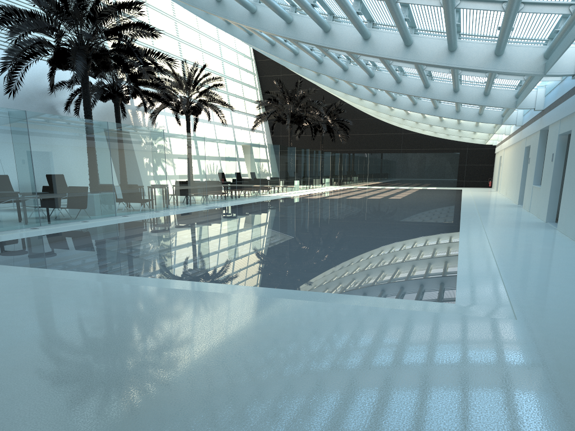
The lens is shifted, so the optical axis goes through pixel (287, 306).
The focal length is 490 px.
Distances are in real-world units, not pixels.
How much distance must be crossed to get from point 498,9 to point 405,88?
932 cm

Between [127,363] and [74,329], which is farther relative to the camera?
[74,329]

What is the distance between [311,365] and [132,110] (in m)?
25.6

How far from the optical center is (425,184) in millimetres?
39260

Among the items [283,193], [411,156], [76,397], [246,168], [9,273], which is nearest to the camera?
[76,397]

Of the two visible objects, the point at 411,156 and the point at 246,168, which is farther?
the point at 411,156

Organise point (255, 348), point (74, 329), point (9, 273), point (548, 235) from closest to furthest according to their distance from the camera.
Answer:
point (255, 348) < point (74, 329) < point (9, 273) < point (548, 235)

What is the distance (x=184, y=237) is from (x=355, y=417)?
843cm

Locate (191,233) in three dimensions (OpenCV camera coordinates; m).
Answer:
(-2.20, -1.68, 11.18)

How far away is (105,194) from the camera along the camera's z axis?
14.0m

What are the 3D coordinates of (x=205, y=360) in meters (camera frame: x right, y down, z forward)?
(-0.61, 0.40, 3.62)

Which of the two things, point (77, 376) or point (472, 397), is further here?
point (77, 376)

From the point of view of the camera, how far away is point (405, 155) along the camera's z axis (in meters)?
39.2

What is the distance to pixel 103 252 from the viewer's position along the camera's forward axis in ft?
28.2

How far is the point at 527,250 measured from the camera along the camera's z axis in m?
8.70

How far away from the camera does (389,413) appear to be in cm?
285

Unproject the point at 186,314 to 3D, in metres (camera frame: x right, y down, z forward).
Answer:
(-0.99, 0.08, 4.77)

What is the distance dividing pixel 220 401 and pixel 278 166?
83.1 feet

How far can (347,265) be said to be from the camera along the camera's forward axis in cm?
746

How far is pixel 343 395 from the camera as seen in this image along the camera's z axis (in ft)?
10.1

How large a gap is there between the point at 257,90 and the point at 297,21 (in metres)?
32.9

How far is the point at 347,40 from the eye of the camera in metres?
11.2

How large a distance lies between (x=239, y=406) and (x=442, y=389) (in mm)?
1309
